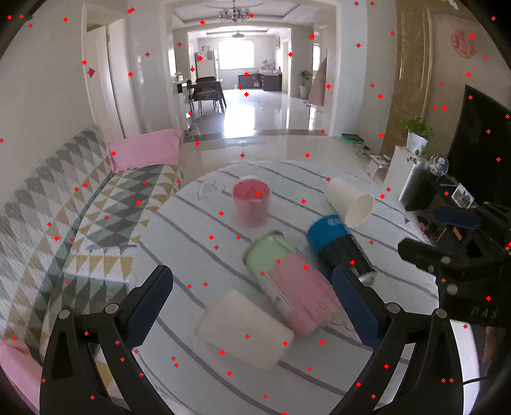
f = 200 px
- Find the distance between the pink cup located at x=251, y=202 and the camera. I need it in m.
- 0.286 meters
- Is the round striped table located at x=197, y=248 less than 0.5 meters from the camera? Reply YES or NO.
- YES
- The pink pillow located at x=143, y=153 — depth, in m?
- 1.188 meters
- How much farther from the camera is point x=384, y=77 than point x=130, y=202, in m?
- 0.634 meters
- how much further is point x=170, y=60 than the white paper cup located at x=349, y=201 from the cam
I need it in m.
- 1.443 meters
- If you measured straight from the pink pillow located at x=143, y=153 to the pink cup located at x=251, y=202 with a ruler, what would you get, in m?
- 1.233 meters
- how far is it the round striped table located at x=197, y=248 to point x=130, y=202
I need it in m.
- 0.862 meters
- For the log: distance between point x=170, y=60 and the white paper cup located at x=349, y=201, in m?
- 2.595 meters
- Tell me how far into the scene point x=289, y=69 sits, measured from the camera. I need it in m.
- 4.096 meters
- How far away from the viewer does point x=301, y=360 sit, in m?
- 0.170 meters
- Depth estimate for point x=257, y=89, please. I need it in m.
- 5.126 meters
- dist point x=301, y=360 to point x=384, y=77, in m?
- 2.757 meters
